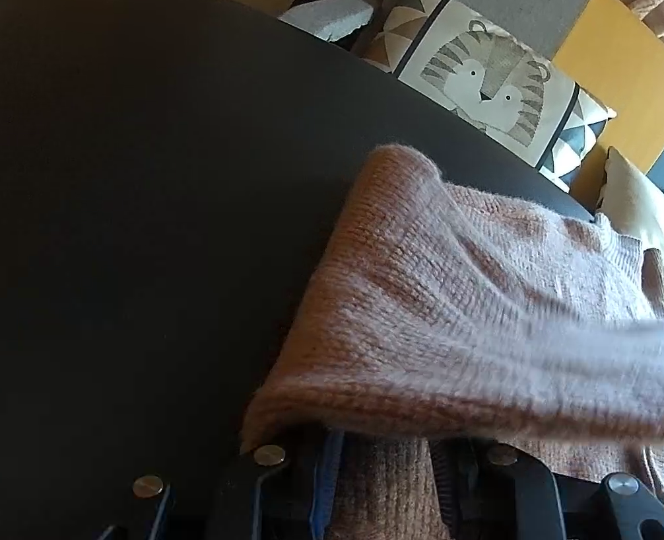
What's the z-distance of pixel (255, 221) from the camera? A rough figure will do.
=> Depth: 7 in.
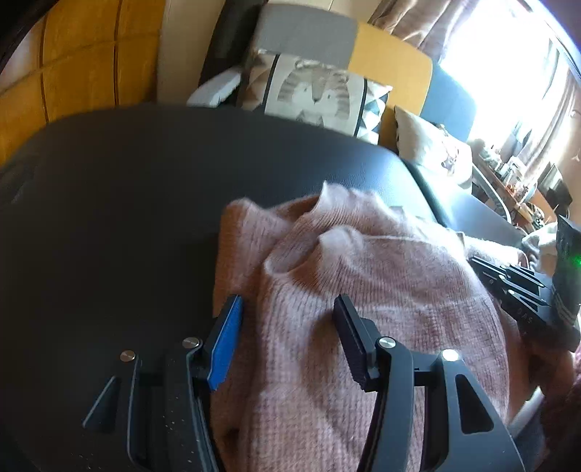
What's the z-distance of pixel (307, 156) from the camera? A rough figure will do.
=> Depth: 11 in.
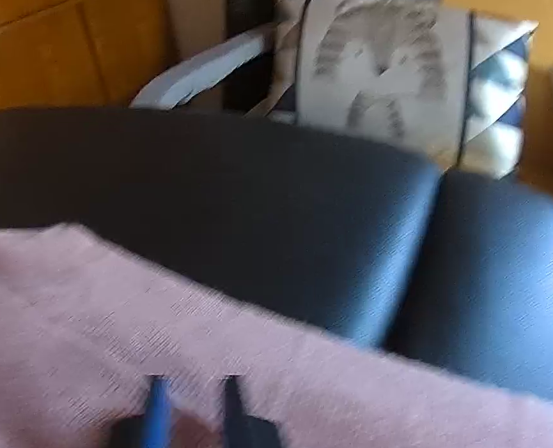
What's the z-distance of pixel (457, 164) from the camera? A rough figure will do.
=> Depth: 26 in.
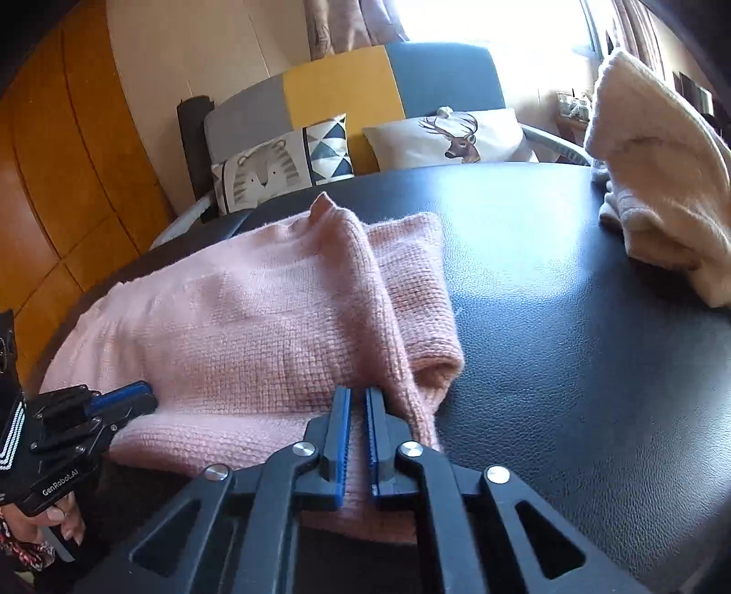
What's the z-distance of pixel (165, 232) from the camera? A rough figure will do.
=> Depth: 27 in.
